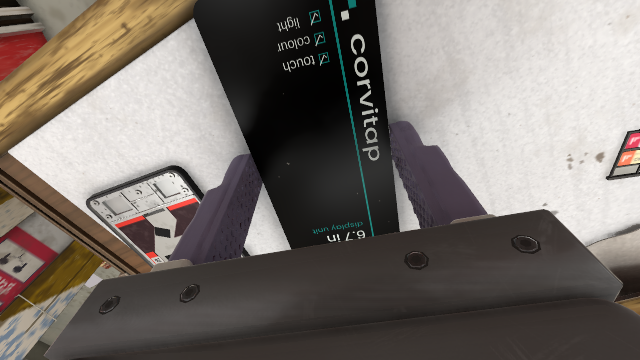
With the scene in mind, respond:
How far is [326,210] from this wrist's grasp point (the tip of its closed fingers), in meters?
0.038

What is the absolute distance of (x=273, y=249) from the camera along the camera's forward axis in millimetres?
207

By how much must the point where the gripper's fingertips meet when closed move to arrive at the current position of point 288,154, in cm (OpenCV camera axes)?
(-1.8, 0.0, -0.2)

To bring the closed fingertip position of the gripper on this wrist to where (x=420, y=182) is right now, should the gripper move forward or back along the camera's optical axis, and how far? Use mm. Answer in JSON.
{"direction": "back", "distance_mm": 54}

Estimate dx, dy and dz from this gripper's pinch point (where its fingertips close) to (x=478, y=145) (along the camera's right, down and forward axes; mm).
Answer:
(87, -6, 6)

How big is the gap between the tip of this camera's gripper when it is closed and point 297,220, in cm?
4.8

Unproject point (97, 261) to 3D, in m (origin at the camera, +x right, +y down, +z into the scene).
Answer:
(-0.907, 0.332, 1.163)

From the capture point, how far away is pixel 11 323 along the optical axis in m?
0.877

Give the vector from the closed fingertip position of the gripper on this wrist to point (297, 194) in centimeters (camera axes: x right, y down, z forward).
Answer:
(-1.4, 2.2, 1.3)

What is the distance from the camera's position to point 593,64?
134mm

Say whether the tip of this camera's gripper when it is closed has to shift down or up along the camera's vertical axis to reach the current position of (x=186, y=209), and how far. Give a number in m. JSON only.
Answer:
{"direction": "down", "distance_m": 0.032}

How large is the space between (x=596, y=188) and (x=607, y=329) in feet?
0.605

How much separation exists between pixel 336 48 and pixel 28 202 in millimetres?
225

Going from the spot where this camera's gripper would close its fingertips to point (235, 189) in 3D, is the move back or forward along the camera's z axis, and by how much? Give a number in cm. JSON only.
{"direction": "back", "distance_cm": 2.8}

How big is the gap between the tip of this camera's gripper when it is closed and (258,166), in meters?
0.035

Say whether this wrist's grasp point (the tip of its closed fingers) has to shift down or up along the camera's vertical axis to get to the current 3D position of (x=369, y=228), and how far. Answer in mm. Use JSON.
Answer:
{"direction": "down", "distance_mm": 44}

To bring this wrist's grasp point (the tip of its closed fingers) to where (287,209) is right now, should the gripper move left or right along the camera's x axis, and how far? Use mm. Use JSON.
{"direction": "left", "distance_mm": 20}

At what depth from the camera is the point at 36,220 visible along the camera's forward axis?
1051 millimetres

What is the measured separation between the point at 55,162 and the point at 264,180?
0.126 m

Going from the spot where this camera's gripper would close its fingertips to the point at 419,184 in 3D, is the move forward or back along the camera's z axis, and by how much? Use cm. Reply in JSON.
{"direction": "back", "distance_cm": 5.4}
